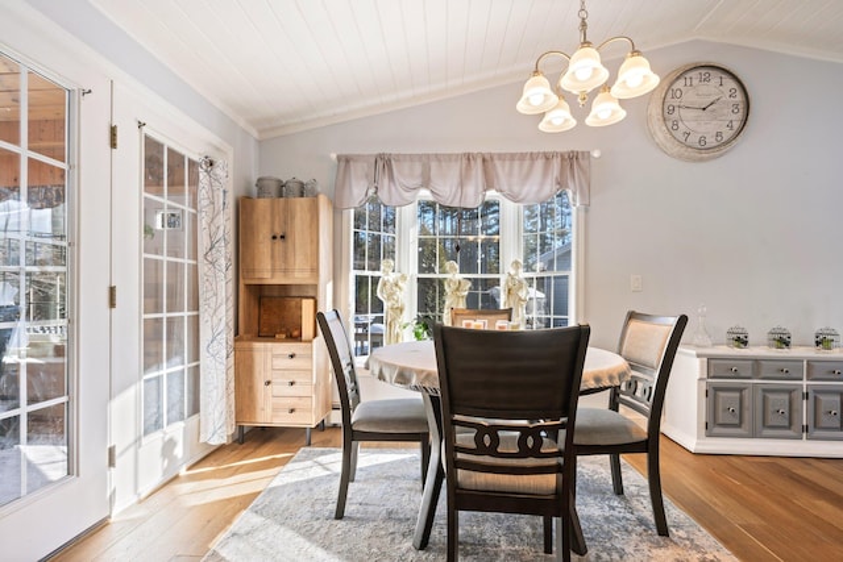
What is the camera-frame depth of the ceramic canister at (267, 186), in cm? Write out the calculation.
Opposite edges: (255, 186), (283, 186)
Real span across the line of sight ≈ 20.9 cm
Span in pixels = 283 - 255 = 28 px
Focal length ≈ 460 px
Depth = focal length × real span / span in pixels = 460 × 20.9 / 28 = 343.4 cm
